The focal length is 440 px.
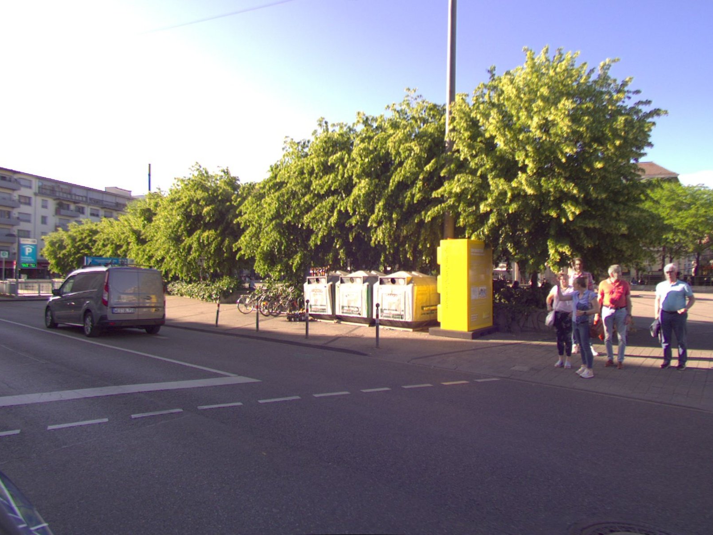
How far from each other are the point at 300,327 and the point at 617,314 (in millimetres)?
8826

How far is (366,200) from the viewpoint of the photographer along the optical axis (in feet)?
45.3

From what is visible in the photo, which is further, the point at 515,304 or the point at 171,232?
the point at 171,232

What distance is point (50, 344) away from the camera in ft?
31.9

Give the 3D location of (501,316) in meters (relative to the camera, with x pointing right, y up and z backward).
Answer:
(3.95, -1.30, -12.14)

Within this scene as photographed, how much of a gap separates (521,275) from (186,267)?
2097 cm

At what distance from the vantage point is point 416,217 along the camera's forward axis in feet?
44.8

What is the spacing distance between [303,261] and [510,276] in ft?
24.4

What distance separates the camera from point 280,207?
17130 millimetres

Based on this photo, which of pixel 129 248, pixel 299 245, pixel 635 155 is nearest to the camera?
pixel 635 155

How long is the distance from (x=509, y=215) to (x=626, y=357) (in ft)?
13.9

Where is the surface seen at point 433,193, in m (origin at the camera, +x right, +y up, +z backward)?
(2.36, 2.19, -13.56)

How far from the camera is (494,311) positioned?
1220 cm

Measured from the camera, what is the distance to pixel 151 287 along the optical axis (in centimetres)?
1111

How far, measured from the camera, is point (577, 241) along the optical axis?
11.3 metres

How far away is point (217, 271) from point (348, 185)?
12.9 metres

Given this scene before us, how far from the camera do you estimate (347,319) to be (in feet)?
45.7

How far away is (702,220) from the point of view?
152 feet

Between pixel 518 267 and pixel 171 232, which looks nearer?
pixel 518 267

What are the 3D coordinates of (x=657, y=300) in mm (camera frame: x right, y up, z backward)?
(5439, -580, -8040)

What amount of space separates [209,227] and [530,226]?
1869 centimetres

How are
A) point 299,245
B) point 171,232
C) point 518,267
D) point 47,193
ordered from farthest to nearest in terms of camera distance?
1. point 47,193
2. point 171,232
3. point 299,245
4. point 518,267

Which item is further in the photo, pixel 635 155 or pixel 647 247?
pixel 647 247
